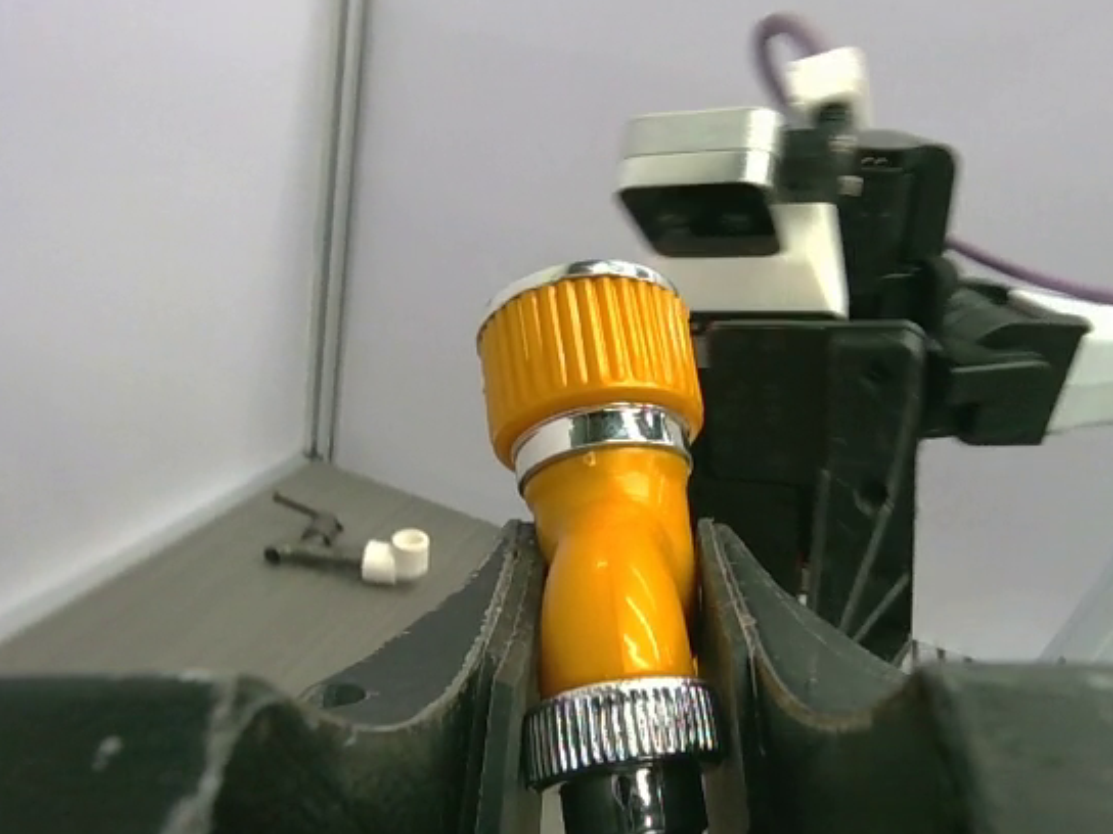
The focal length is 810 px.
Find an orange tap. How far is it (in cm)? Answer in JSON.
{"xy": [588, 354], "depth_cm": 12.9}
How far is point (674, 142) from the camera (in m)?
0.211
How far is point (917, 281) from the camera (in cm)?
29.9
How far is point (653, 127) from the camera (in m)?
0.215
